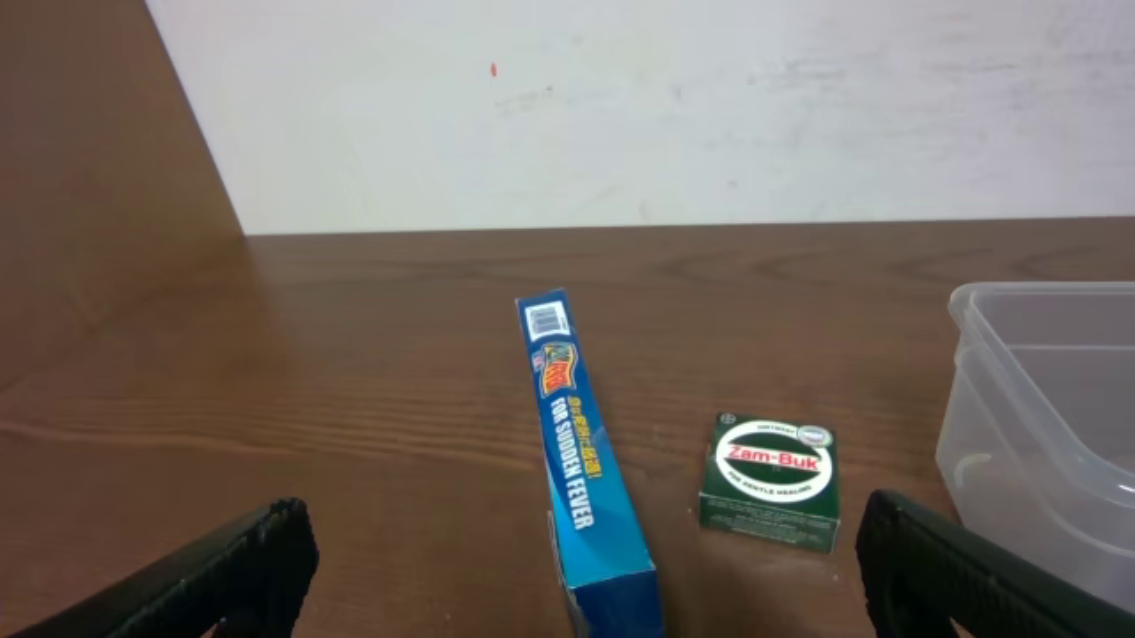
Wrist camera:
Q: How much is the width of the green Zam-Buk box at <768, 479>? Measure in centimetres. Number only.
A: 6.2
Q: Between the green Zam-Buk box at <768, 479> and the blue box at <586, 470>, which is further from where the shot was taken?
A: green Zam-Buk box
